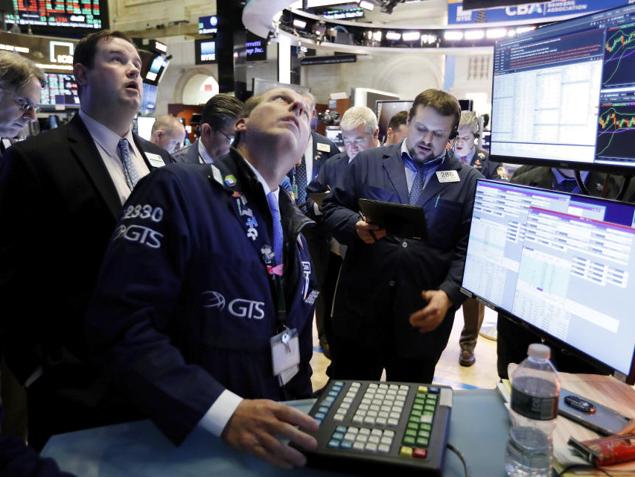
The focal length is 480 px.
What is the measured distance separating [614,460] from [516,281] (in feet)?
1.59

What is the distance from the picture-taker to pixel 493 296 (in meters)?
1.37

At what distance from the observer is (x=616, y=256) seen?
0.99m

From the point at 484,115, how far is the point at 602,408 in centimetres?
626

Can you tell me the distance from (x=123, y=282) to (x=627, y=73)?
122 cm

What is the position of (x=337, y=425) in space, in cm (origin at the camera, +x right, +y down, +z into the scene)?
(4, 37, 95)

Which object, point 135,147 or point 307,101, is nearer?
point 307,101

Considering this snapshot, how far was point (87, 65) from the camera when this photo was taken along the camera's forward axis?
1.62 meters

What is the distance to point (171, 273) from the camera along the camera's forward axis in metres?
1.04

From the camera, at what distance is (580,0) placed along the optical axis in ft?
26.6

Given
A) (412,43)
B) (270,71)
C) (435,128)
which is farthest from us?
(270,71)

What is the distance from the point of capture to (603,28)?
3.83 feet

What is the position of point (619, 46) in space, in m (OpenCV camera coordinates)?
(0.70, -0.45, 1.13)

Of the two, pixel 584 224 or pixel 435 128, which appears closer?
pixel 584 224

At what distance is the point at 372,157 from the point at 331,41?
847cm

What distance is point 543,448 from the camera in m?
0.88

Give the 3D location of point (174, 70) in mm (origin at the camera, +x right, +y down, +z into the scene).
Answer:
(-4878, -5723, 16227)

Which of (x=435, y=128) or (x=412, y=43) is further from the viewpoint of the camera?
(x=412, y=43)

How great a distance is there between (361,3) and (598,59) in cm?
734

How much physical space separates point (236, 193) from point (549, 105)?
0.90 meters

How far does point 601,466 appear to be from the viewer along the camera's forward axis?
2.88 feet

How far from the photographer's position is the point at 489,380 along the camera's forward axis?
325cm

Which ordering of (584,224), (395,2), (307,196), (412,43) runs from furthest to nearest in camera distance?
(412,43) → (395,2) → (307,196) → (584,224)
